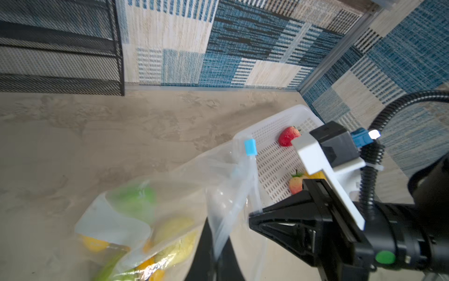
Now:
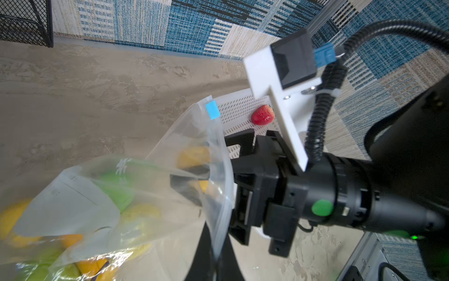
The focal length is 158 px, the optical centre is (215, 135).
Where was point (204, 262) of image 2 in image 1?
on the gripper
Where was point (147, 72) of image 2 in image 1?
[186, 107]
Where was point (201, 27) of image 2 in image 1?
[229, 66]
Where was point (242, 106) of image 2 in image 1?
[269, 130]
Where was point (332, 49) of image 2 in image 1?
moved
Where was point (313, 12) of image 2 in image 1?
[334, 41]
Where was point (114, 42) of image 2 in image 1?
[160, 84]
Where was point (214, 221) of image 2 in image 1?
moved
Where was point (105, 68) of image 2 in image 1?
[154, 106]
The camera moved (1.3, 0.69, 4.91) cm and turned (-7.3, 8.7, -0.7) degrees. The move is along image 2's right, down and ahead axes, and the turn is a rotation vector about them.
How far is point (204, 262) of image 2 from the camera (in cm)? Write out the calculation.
Match in image 1: it moves with the camera, so can't triangulate
Depth ≈ 6.5 cm
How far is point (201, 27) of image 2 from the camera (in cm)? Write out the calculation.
Match in image 1: (229, 66)
Lens distortion: small, but non-square pixels can throw off triangulation
Depth ≈ 49.0 cm
